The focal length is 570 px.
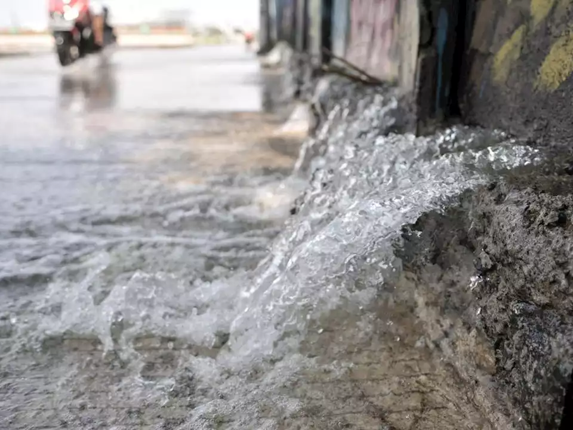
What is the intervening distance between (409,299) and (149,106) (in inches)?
185

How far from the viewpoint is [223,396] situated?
4.51ft

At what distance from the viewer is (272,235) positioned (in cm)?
245

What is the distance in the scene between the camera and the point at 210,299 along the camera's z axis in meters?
1.89

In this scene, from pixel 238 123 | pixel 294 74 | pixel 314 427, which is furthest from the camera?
pixel 294 74

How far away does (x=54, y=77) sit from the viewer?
8.38m

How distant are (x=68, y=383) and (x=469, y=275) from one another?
3.46 ft

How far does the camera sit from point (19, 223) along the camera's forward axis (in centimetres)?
260

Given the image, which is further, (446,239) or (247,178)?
(247,178)

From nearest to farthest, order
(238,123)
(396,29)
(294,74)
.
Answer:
1. (396,29)
2. (238,123)
3. (294,74)

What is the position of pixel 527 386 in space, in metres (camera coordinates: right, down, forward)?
(0.47, 0.33, 1.08)

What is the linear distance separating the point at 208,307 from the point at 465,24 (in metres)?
1.53

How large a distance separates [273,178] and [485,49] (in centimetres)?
148

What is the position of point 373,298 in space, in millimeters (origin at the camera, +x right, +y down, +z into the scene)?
(259, 247, 1674)

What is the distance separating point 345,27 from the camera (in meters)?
4.62

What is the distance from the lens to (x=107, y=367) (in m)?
1.53

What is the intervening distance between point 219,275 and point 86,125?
3.19 metres

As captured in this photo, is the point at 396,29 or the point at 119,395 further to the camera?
the point at 396,29

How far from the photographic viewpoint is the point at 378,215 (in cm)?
171

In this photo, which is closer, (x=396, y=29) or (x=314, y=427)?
(x=314, y=427)

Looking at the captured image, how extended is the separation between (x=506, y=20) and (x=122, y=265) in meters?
1.65

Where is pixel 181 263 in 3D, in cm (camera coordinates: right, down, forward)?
(-39, 18, 218)

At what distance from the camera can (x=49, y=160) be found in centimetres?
365
